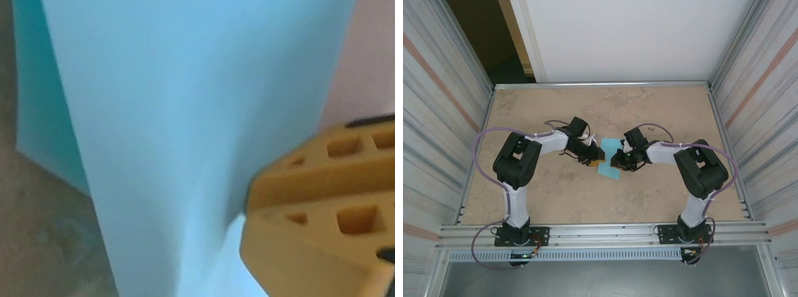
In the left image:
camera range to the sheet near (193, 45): 4 inches
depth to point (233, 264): 6 inches
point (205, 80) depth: 4 inches
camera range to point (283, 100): 5 inches
